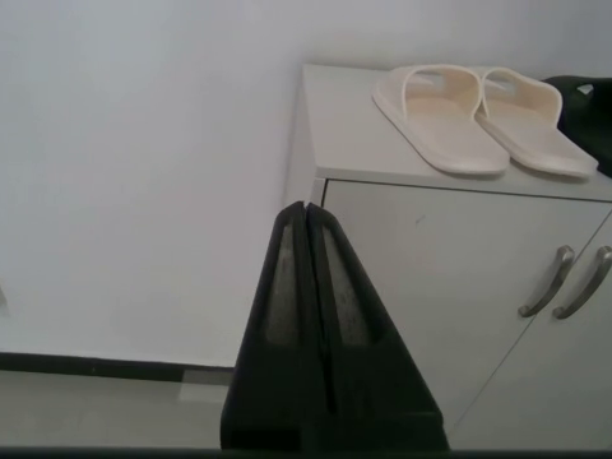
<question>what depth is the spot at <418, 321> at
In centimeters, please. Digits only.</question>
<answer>42.8</answer>
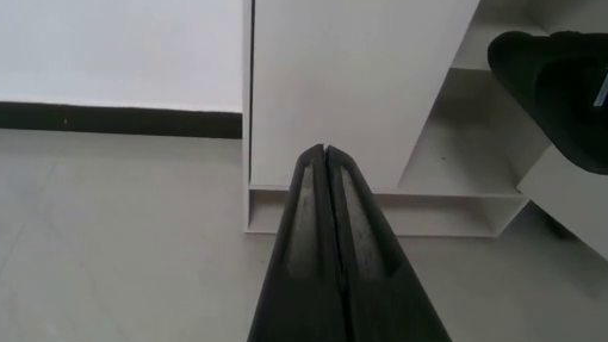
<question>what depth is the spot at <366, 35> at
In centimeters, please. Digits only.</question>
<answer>42.3</answer>
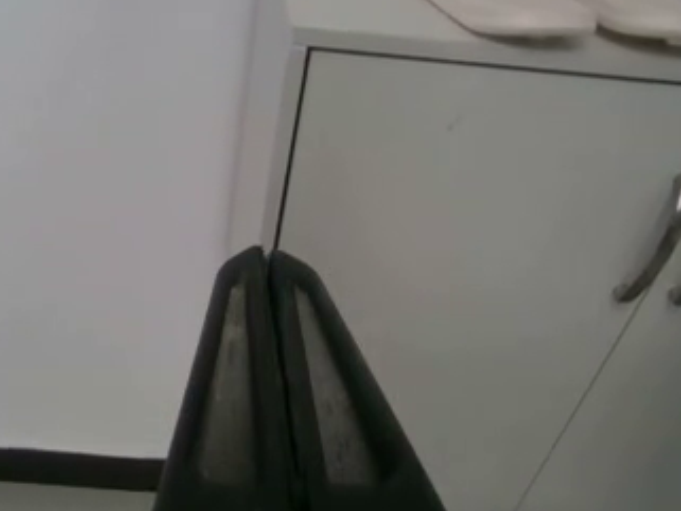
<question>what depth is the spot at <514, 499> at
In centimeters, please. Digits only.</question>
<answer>59.0</answer>
